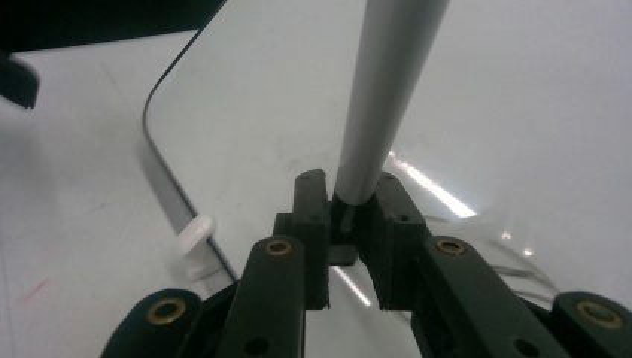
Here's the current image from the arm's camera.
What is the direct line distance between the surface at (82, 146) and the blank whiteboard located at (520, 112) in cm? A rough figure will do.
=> 28
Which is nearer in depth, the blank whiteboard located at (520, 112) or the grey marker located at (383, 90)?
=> grey marker
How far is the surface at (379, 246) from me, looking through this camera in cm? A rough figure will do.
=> 8
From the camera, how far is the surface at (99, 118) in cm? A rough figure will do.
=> 27
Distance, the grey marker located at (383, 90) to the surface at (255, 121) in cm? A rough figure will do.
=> 12
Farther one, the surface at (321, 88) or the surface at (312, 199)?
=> surface at (321, 88)
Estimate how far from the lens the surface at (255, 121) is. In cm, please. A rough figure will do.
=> 17
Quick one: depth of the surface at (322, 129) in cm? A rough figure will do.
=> 15
